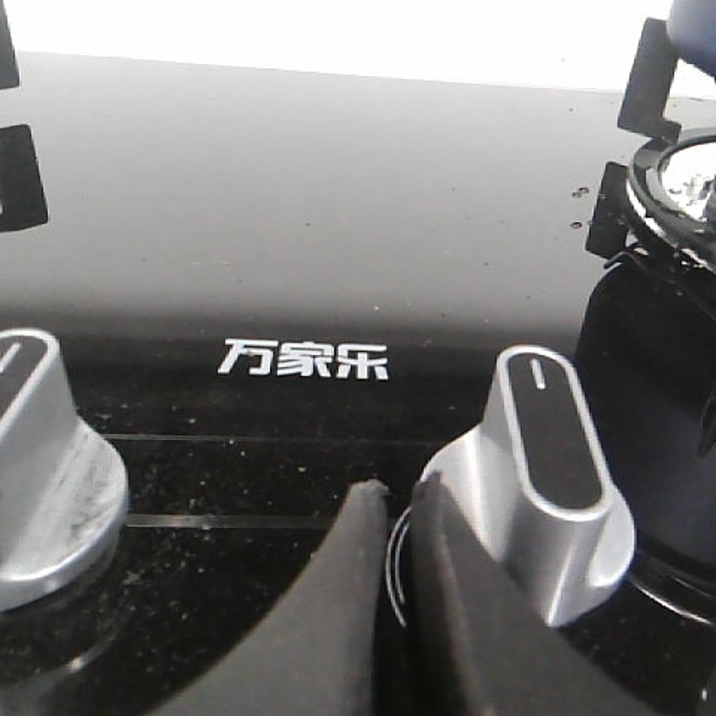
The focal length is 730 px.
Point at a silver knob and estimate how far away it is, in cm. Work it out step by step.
Location: (23, 484)
Edges: (24, 330), (24, 603)
Size in pixels = 603 - 330 = 273 px
Real size ≈ 5.2 cm
Distance from the camera = focal length · real size / size in pixels = 730 · 5.2 / 273 = 13.9 cm
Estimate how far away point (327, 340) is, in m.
0.226
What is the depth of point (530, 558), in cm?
12.4
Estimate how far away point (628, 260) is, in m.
0.277
